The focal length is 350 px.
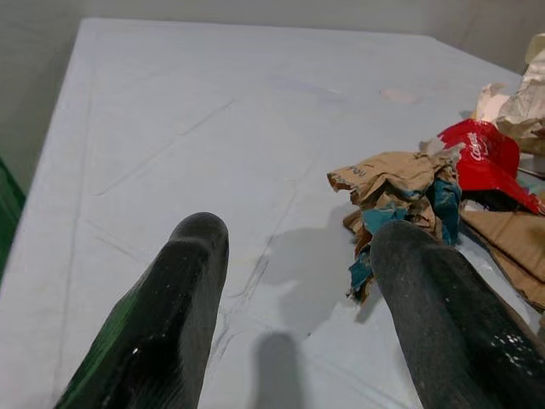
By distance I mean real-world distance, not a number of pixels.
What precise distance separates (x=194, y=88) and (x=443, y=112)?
29.9 cm

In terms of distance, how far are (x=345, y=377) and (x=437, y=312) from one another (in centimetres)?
9.2

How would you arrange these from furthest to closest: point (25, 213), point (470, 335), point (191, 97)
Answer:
1. point (191, 97)
2. point (25, 213)
3. point (470, 335)

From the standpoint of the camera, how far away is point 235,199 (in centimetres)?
23.2

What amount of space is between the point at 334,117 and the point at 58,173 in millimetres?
258

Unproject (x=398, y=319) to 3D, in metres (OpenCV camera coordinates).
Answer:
(0.032, 0.030, 0.090)

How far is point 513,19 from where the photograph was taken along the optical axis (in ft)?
3.032

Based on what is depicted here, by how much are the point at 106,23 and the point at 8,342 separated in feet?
1.984

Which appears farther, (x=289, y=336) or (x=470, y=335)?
(x=289, y=336)

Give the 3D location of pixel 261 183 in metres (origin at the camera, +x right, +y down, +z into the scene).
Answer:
(-0.010, -0.015, 0.251)

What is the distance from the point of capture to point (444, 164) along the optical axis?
19.7 centimetres

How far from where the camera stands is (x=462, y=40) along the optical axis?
2.973ft

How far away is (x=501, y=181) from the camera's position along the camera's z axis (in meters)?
0.239

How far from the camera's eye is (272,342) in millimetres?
153

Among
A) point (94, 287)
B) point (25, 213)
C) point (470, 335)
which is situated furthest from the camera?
point (25, 213)

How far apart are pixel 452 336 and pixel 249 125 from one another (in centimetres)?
28.8

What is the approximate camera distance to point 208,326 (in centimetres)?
8.0

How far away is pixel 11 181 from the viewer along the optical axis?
24.56 inches

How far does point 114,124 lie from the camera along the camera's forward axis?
0.983 feet

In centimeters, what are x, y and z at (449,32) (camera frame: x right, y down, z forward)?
(44.8, -44.3, 88.5)

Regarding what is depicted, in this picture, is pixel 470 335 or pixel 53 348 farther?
pixel 53 348

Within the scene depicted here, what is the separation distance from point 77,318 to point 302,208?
0.465 ft

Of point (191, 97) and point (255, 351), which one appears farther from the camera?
point (191, 97)
